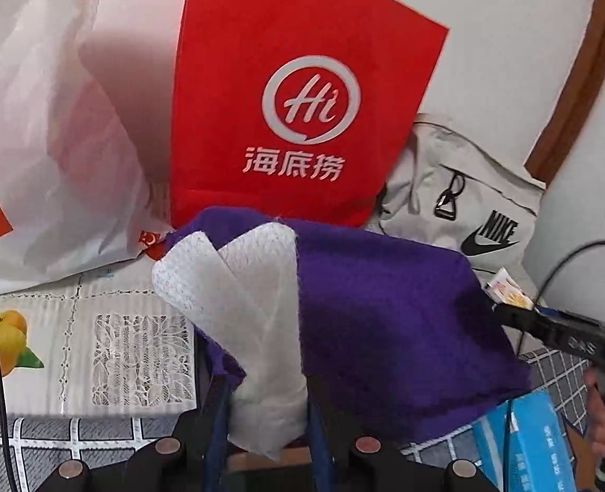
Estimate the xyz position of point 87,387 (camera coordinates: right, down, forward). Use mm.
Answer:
(-152, 96, 176)

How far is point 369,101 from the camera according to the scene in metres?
0.27

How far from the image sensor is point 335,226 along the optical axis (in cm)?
34.3

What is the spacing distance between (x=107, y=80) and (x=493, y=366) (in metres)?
0.53

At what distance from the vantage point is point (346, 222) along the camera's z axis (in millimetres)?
372

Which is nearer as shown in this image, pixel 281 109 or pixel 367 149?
pixel 281 109

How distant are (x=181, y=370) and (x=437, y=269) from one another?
316 millimetres

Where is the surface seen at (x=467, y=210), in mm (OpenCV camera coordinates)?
(215, -53, 381)

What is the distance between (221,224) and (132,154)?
10.6cm

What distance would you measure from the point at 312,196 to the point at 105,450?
0.29m

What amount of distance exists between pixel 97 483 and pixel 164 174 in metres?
0.36

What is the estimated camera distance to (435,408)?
24.5 cm

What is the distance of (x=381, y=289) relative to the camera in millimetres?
338

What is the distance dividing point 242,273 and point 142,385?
0.501 ft

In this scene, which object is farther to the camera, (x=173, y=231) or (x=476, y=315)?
(x=476, y=315)

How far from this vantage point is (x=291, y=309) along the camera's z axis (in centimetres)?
11.0

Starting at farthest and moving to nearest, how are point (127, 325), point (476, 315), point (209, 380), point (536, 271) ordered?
point (536, 271) > point (476, 315) > point (127, 325) > point (209, 380)

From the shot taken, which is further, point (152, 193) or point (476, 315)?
point (476, 315)

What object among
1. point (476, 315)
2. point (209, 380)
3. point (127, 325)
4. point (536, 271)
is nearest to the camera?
point (209, 380)

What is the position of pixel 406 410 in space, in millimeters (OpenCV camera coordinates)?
(91, 133, 237)

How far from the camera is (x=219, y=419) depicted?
83 mm

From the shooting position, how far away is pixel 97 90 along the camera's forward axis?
18.1cm

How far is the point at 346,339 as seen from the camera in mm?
274
